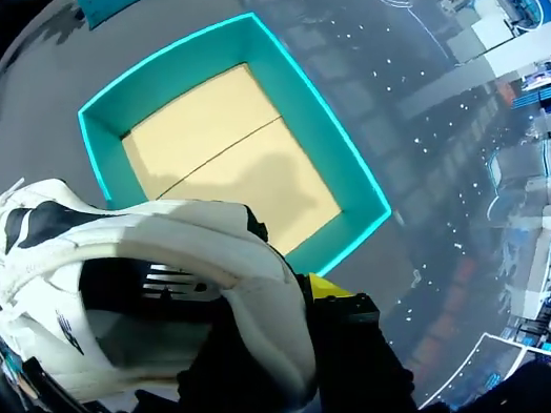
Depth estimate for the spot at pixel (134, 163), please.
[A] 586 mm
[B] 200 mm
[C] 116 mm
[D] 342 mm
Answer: D
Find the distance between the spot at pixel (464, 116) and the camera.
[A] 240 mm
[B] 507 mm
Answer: B
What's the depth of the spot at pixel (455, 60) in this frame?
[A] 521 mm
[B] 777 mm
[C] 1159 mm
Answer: A
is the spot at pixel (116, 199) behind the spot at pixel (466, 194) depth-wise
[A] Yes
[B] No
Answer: B
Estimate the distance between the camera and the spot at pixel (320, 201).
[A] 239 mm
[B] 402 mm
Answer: B
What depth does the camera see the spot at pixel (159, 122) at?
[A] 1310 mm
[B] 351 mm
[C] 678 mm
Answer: B
